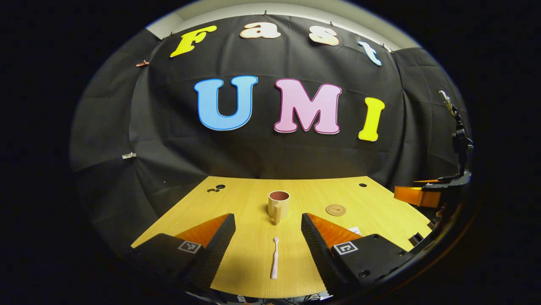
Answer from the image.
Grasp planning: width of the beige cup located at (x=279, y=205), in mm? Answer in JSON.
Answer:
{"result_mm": 71}
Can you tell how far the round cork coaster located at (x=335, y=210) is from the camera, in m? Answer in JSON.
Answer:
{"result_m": 0.468}
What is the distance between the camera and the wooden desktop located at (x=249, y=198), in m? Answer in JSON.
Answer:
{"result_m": 0.570}
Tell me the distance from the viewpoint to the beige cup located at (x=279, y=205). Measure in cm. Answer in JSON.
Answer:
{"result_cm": 39.3}
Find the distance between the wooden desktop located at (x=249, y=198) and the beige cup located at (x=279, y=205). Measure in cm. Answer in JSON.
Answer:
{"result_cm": 21.7}
